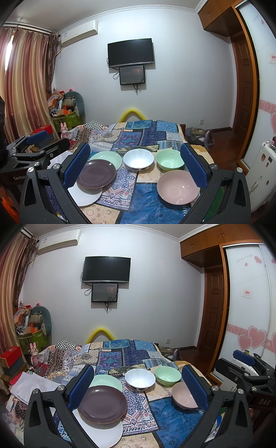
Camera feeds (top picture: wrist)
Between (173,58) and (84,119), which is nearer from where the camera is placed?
(173,58)

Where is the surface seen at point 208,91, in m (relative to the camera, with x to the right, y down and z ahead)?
(1.317, -0.406, 1.539)

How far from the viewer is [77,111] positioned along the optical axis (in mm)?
1693

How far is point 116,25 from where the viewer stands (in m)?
1.401

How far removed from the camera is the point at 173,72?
1.542 m

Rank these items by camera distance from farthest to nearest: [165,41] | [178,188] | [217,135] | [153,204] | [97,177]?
1. [217,135]
2. [165,41]
3. [97,177]
4. [178,188]
5. [153,204]

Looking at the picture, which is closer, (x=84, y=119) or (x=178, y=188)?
(x=178, y=188)

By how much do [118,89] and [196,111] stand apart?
140.5 centimetres

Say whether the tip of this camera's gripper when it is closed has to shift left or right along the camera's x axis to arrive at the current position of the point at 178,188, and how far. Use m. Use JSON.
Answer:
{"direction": "right", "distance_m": 0.166}

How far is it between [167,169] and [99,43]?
2044mm

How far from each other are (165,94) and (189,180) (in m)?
1.496

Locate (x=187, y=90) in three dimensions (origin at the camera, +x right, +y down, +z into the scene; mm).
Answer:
(883, -402, 1589)

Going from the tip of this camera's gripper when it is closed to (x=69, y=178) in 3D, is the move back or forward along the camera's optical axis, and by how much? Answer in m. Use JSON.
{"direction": "back", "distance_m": 0.064}

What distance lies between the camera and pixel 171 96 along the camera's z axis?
165.4 cm

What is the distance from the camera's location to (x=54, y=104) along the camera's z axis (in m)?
1.537

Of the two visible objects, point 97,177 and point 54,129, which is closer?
point 97,177

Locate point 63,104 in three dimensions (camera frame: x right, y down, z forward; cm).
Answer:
(-131.2, -18.0, 162.9)

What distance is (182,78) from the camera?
1.548 m

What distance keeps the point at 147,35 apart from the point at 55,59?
1.986m

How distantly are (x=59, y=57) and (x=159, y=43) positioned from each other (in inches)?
81.38

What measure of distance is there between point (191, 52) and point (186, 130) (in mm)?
1342

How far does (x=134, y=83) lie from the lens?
63.19 inches

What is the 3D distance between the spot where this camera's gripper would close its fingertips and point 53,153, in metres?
0.106

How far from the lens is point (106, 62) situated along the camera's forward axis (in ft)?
5.306

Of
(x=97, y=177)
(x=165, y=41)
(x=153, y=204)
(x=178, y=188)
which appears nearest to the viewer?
(x=153, y=204)

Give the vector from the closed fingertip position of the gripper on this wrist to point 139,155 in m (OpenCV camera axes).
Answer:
(0.022, 0.174, 0.398)

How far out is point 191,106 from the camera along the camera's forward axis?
1.654 m
